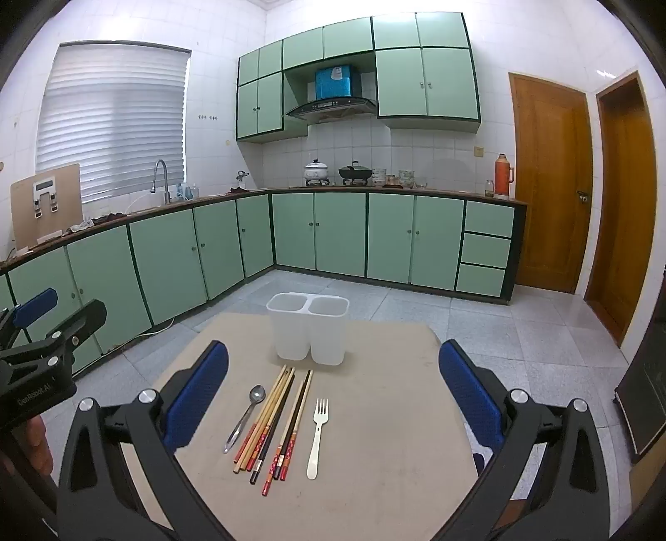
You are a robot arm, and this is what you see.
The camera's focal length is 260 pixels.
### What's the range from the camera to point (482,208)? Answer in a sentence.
It's 1.50 m away.

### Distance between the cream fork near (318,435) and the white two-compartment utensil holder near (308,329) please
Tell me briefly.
Roughly 0.20 m.

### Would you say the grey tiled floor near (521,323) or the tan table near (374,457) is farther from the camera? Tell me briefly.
Looks like the grey tiled floor.

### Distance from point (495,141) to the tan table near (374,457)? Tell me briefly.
Approximately 2.37 m.

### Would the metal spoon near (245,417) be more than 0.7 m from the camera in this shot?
No.

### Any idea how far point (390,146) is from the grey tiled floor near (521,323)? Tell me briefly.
~1.85 m

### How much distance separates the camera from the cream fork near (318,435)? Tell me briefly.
Maybe 0.33 m.

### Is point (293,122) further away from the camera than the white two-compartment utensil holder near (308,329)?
Yes.

